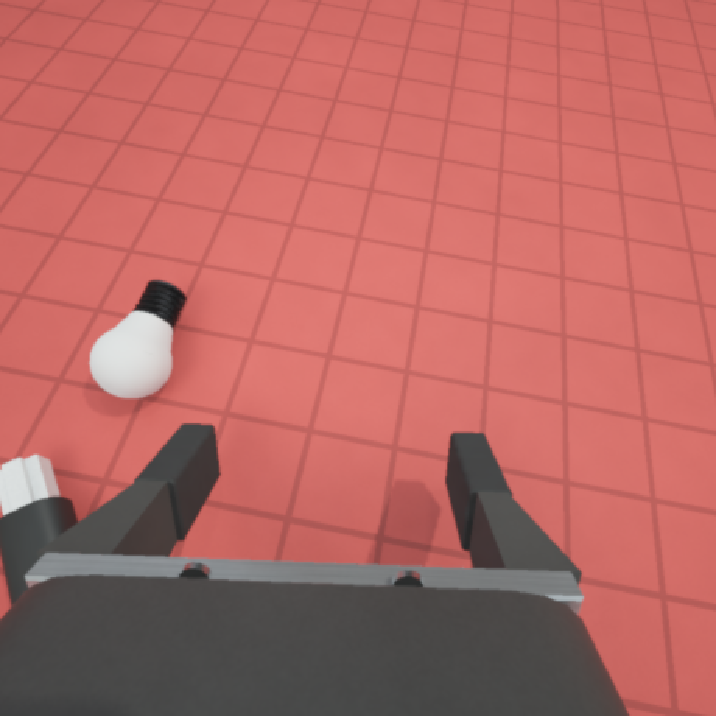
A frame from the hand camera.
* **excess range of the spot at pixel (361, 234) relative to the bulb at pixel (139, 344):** 5.5 cm
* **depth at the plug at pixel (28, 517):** 11.7 cm
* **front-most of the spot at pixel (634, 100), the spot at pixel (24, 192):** the spot at pixel (24, 192)
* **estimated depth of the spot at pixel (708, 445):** 15.3 cm
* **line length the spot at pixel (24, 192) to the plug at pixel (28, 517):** 14.4 cm
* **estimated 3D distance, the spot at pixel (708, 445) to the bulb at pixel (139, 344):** 19.6 cm
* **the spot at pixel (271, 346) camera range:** 16.2 cm
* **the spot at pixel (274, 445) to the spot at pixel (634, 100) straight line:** 27.0 cm
